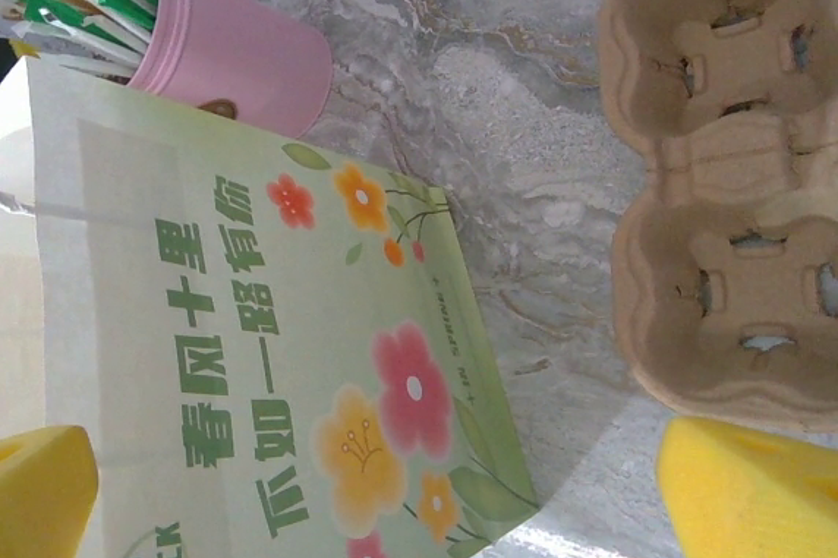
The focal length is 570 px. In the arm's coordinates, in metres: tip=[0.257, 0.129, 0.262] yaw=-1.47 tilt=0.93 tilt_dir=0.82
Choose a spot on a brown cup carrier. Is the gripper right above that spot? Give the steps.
Brown cup carrier: at (718, 37)
Going straight down, the gripper lands at: (691, 383)
Error right in the picture ≈ 0.026 m
Error up in the picture ≈ 0.163 m
Picture right, in the arm's axes = (cos(yaw), sin(yaw)) = (cos(-1.47), sin(-1.47)) = (0.101, -0.995)
Picture up, in the arm's axes = (-sin(yaw), cos(yaw)) = (0.995, 0.101)
Move = error right × picture right + error up × picture up = 0.026 × (0.101, -0.995) + 0.163 × (0.995, 0.101) = (0.165, -0.009) m
New position = tip + move = (0.257, 0.129) + (0.165, -0.009) = (0.422, 0.120) m
Distance to move = √(0.165² + (-0.009)²) = 0.165 m
Lined up (within 0.02 m)? 0.165 ≥ 0.02, so no
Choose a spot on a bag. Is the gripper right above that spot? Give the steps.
Bag: at (217, 293)
Going straight down, the gripper lands at: (691, 383)
Error right in the picture ≈ -0.117 m
Error up in the picture ≈ 0.038 m
Picture right, in the arm's axes = (cos(yaw), sin(yaw)) = (cos(-1.47), sin(-1.47)) = (0.101, -0.995)
Picture up, in the arm's axes = (-sin(yaw), cos(yaw)) = (0.995, 0.101)
Move = error right × picture right + error up × picture up = -0.117 × (0.101, -0.995) + 0.038 × (0.995, 0.101) = (0.026, 0.120) m
New position = tip + move = (0.257, 0.129) + (0.026, 0.120) = (0.283, 0.249) m
Distance to move = √(0.026² + 0.120²) = 0.123 m
Lined up (within 0.02 m)? 0.123 ≥ 0.02, so no
